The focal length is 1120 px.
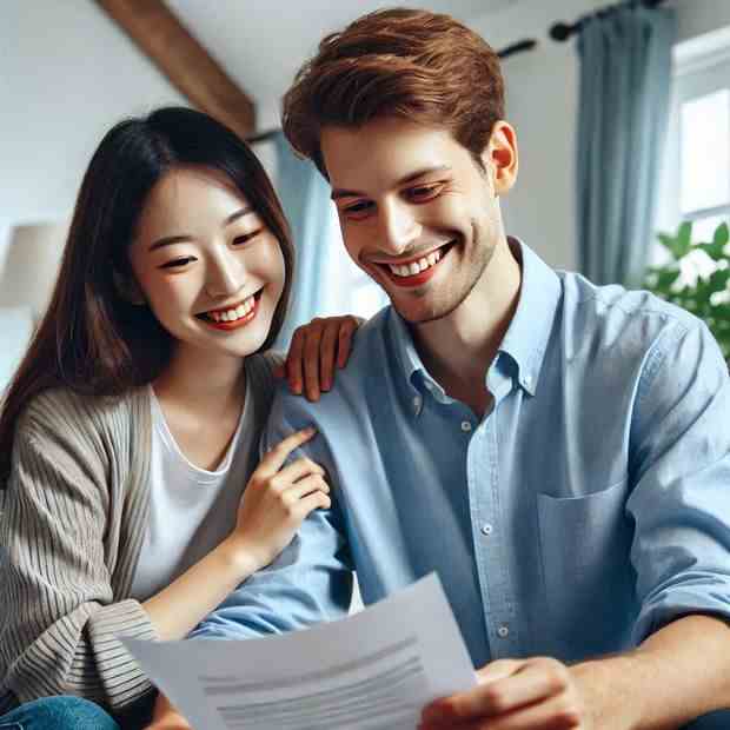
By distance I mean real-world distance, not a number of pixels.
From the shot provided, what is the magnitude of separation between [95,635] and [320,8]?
141 inches

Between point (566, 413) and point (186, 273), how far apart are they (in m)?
0.56

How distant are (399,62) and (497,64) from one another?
22 centimetres

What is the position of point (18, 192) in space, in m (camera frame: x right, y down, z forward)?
(-1.39, -0.69, 4.50)

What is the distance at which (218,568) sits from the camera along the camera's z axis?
147 cm

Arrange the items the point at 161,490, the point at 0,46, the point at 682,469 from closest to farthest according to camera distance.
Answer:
the point at 682,469
the point at 161,490
the point at 0,46

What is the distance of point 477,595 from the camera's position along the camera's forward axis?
145cm

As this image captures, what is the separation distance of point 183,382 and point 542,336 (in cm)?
55

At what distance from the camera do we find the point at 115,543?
1583mm

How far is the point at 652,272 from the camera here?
3143 mm

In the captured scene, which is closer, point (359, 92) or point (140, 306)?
point (359, 92)

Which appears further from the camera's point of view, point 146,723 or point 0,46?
point 0,46

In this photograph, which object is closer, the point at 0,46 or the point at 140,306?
the point at 140,306

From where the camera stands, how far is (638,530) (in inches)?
51.7

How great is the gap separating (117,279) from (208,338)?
0.60ft

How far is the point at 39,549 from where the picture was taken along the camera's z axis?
58.8 inches

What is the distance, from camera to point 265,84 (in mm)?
5168

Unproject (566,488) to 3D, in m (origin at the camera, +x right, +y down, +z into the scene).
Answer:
(0.25, 0.15, 1.41)

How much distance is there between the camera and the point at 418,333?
5.24 ft

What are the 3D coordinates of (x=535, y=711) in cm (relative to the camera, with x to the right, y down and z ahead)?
(14, 29, 94)

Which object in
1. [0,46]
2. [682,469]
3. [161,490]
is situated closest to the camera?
[682,469]

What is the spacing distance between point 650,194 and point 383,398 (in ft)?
6.90

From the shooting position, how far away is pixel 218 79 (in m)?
5.14
